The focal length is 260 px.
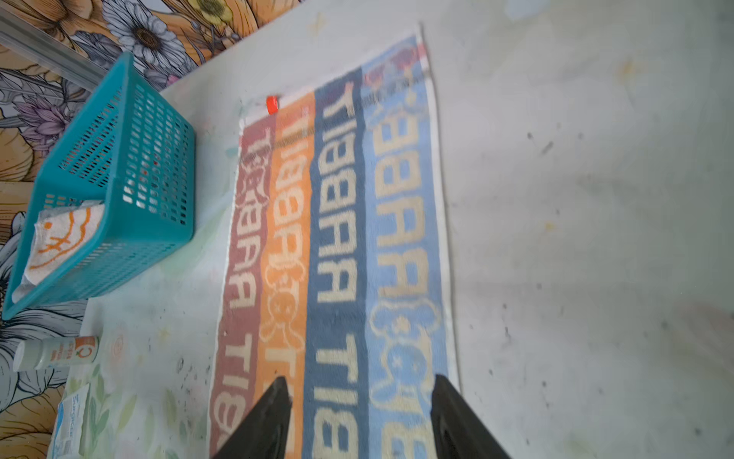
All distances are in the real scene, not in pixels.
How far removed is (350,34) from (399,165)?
17.4 centimetres

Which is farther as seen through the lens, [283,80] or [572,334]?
[283,80]

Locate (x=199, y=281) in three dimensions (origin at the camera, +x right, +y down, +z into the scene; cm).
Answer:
(-20.9, 4.7, 33.5)

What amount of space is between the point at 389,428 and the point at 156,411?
1.061 ft

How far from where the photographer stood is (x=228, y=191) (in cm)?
34.5

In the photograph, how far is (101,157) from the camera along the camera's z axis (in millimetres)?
455

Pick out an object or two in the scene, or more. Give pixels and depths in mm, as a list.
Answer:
- orange-and-cream flowered towel (60, 238): 414 mm
- blue-white packet (73, 421): 425 mm

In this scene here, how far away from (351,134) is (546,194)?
173mm

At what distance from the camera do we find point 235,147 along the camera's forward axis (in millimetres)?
356

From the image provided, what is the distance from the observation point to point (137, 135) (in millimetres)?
316

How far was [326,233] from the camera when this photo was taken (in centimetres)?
24.8

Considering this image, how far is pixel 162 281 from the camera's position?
1.250ft

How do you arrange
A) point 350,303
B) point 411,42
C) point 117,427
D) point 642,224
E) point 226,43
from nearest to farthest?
1. point 642,224
2. point 350,303
3. point 411,42
4. point 117,427
5. point 226,43

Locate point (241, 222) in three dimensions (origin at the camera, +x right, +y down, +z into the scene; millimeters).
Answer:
(-146, -23, 316)

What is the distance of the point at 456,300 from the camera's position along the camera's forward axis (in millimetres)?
180

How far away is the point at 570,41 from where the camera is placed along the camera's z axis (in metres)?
0.177

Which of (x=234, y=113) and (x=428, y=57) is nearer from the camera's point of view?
(x=428, y=57)

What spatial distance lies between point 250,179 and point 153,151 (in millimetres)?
132
